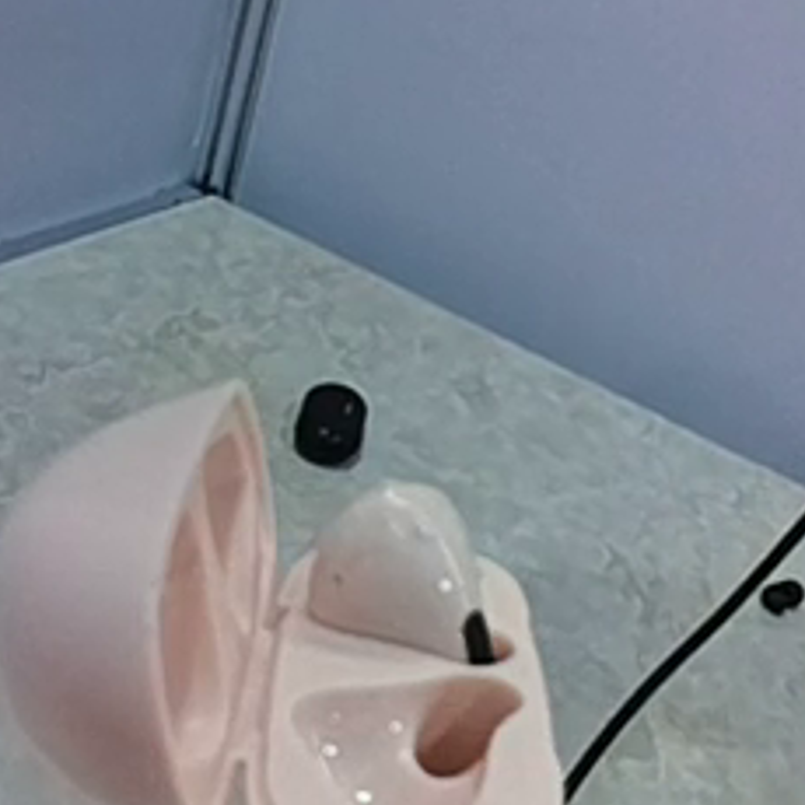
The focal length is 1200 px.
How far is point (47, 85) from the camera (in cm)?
82.4
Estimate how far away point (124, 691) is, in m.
0.069
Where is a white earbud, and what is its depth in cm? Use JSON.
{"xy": [393, 561], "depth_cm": 8.2}
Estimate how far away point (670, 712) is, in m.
0.560
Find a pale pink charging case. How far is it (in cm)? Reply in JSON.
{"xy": [376, 775], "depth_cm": 7.1}
